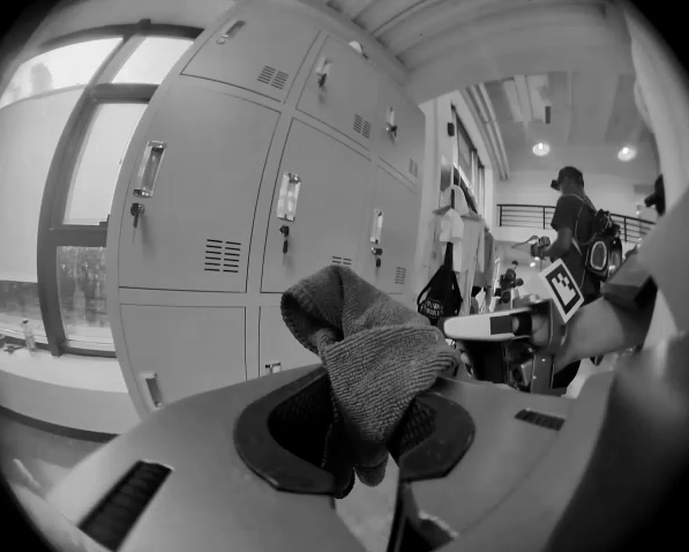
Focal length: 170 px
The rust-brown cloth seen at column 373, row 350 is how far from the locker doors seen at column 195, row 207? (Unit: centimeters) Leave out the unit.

36.5

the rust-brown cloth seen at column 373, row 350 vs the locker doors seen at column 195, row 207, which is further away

locker doors

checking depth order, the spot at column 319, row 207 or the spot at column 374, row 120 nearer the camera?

spot at column 319, row 207

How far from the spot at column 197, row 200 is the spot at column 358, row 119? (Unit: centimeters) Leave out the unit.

48.7

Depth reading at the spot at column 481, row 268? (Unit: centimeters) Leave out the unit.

124.0

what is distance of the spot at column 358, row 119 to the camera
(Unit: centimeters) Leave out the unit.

42.7

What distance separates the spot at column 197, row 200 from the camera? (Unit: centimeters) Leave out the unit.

24.7

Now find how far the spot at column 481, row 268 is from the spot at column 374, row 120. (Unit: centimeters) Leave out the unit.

138.2

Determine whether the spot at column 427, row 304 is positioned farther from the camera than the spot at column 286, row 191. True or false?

true

